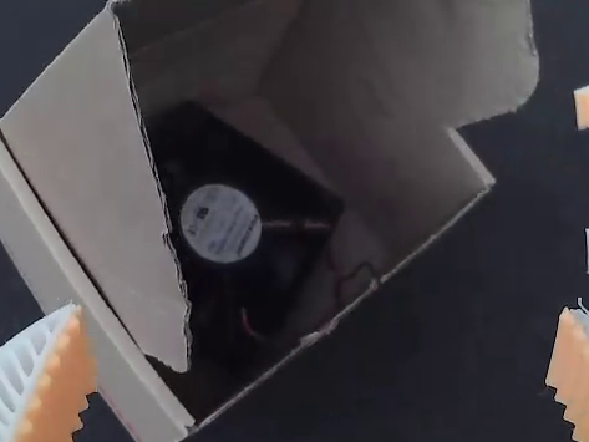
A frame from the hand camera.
Of the spot at pixel 212,390 and the spot at pixel 463,321, which has the smaller depth?
spot at pixel 212,390
Not the pixel distance, the real one: how far is the spot at pixel 212,390 from the box floor at 358,244 (cm)? Digits only.
11.3
Taking 20 centimeters as the threshold, is the box floor at 358,244 beyond it from the camera? (yes/no)
Yes
The spot at pixel 237,369 and the spot at pixel 477,127: how much farther off is the second one (cm)? Digits only.
12.0
Camera distance of the spot at pixel 517,248 (cm)? Digits only.
40.1
What is the distance between the spot at pixel 503,213 and the spot at pixel 463,321, measured point to point (cm)? Digits only.
8.2
the depth at the spot at pixel 481,94 (cm)? Digits only.
26.7
